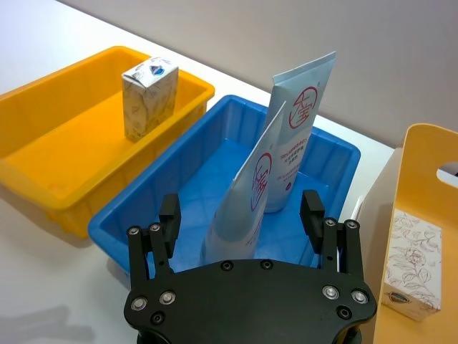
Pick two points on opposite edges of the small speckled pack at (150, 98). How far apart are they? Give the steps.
Physical size: about 6.7 cm
Opposite edges: (122, 100), (175, 98)
Apparent size = sqrt((175 - 122)^2 + (100 - 98)^2) = 53 px
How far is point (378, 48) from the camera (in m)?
0.369
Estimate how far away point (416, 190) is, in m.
0.336
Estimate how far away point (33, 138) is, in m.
0.352
